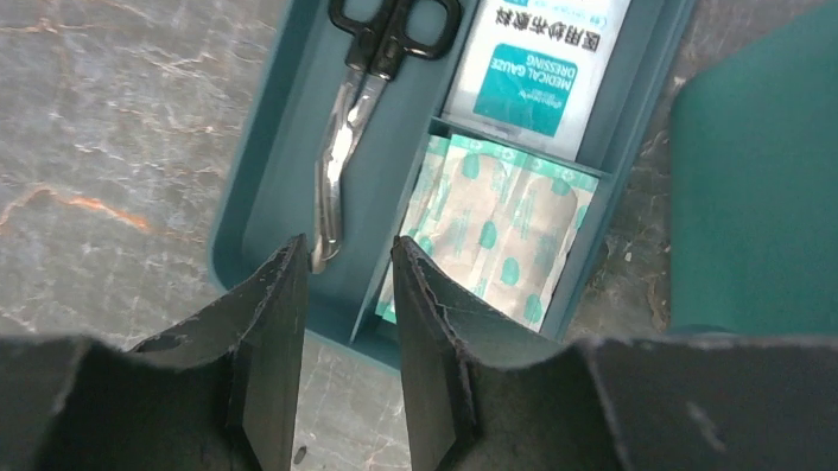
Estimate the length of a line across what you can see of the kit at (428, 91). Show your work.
Actual span ≈ 15.5 cm
Edge pixels: (277, 35), (630, 167)
Span in the image = √((630 − 277)² + (167 − 35)²) = 377 px
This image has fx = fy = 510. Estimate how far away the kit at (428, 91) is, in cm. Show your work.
Distance = focal length × actual span ÷ span in the image = 510 × 15.5 ÷ 377 = 21.0 cm
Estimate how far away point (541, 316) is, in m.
0.221
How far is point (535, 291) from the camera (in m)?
0.221
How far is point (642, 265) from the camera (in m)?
0.217
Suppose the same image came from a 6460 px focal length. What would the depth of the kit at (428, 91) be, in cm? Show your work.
Distance = focal length × actual span ÷ span in the image = 6460 × 15.5 ÷ 377 = 265.6 cm
